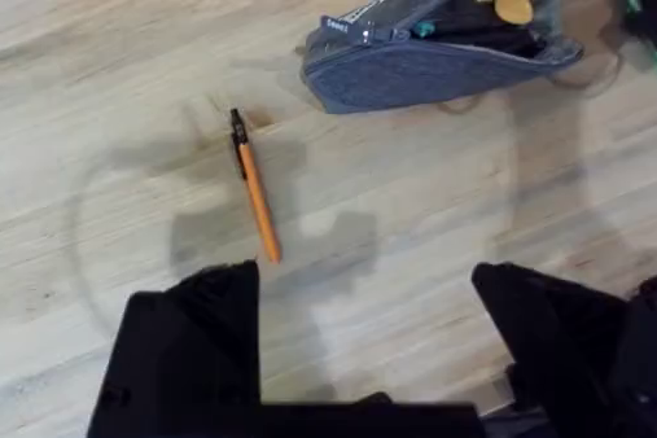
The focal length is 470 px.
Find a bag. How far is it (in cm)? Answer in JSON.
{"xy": [439, 65], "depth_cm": 37.2}
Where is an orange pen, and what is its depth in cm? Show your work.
Position in the image: (255, 188)
Edge pixels: (231, 109), (275, 262)
Size in pixels = sqrt((275 - 231)^2 + (262 - 109)^2) = 159 px
Physical size: about 14.7 cm
Depth = focal length * physical size / size in pixels = 470 * 14.7 / 159 = 43.5 cm
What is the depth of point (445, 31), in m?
0.41
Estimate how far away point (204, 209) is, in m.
0.44
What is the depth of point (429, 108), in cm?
45.8
